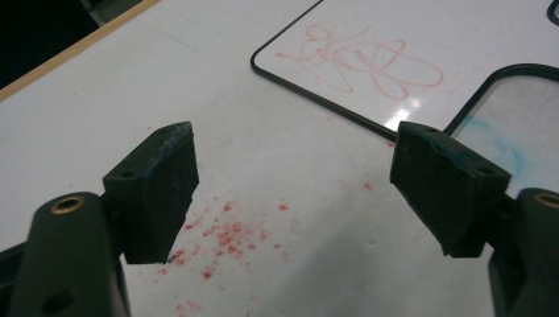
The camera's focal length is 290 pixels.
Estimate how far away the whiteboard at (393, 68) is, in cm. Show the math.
Real size ≈ 16.0 cm
Endpoints: (255, 68), (499, 68)
Apparent size = 499 - 255 = 244 px
Depth = focal length * real size / apparent size = 290 * 16.0 / 244 = 19.0 cm
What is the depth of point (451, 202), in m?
0.081
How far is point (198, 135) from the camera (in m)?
0.203
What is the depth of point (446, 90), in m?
0.165
